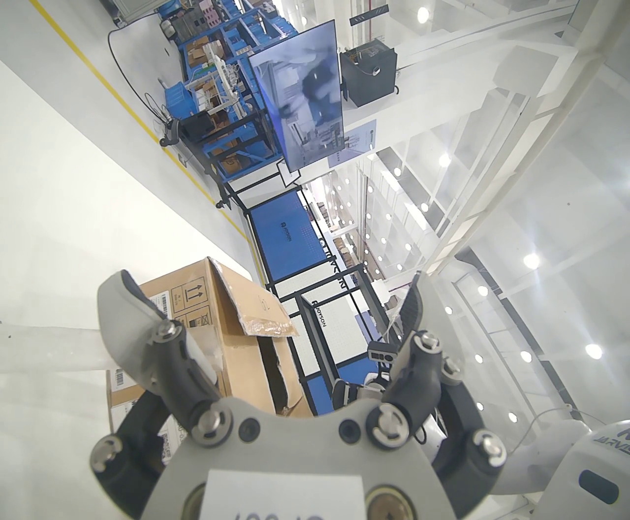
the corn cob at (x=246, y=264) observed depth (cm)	Not in the image
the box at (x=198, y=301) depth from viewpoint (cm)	27
